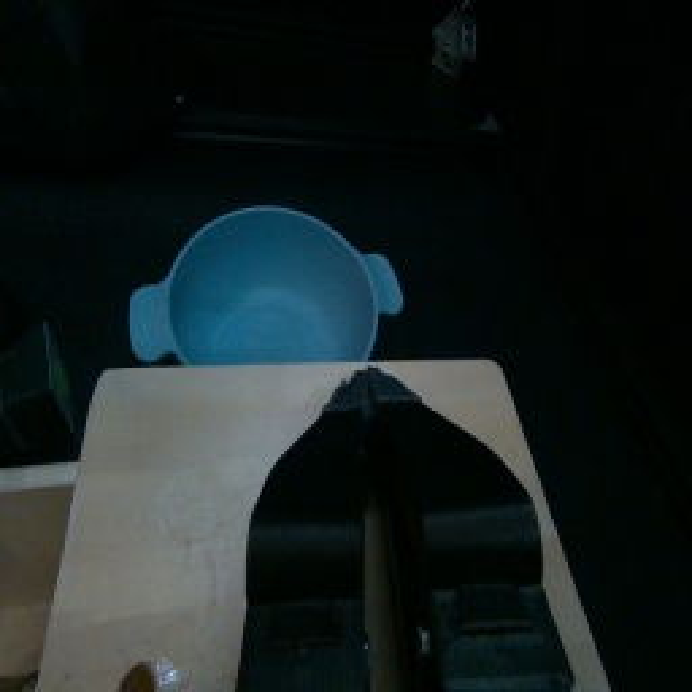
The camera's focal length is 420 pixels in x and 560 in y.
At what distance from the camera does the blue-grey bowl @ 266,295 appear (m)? 0.278 meters
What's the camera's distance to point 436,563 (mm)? 70 millimeters
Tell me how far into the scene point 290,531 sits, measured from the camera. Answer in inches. 2.8 inches
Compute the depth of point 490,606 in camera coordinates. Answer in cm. 6.9 centimeters
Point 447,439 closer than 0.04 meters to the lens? no
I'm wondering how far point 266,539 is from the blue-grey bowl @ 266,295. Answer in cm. 21.6 centimeters
